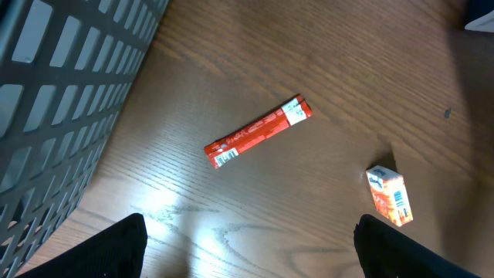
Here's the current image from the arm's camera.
depth from camera for the red stick packet seen at (294,111)
A) 9.5 centimeters
B) 35.3 centimeters
C) 68.1 centimeters
D) 18.3 centimeters

B

In the real world, how long is the small orange box seen at (390,196)?
A) 4.5 centimeters
B) 8.6 centimeters
C) 16.7 centimeters

B

